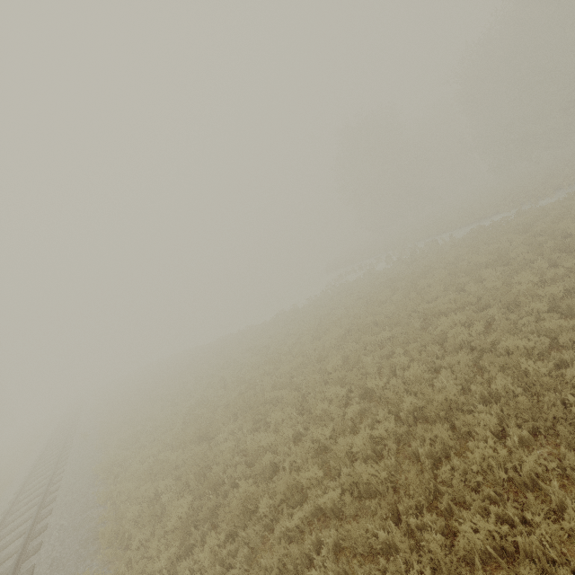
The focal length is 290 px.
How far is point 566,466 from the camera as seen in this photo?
4258 millimetres

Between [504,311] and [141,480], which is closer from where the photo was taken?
[504,311]

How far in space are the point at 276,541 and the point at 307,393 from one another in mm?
5218

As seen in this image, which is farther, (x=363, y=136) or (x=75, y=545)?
(x=363, y=136)

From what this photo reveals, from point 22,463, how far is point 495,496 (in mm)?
34304

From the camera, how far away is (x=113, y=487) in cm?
1047

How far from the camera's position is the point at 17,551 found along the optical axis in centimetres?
906

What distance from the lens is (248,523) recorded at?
6133 millimetres

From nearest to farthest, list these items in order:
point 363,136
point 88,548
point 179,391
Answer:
point 88,548, point 179,391, point 363,136

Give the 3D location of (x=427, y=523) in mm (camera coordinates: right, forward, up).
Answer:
(2172, 4469, -3666)

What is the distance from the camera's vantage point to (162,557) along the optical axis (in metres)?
5.97

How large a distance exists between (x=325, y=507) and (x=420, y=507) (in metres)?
1.71

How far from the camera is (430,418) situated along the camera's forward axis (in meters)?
6.30

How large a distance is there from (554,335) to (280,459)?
759 centimetres

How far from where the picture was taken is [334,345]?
13.5 metres

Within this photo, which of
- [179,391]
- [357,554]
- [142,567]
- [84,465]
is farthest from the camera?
[179,391]

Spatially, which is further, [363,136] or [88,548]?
[363,136]

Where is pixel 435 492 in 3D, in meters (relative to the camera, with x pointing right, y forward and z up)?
(2.58, 5.02, -3.58)

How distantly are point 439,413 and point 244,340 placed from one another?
19.2 metres
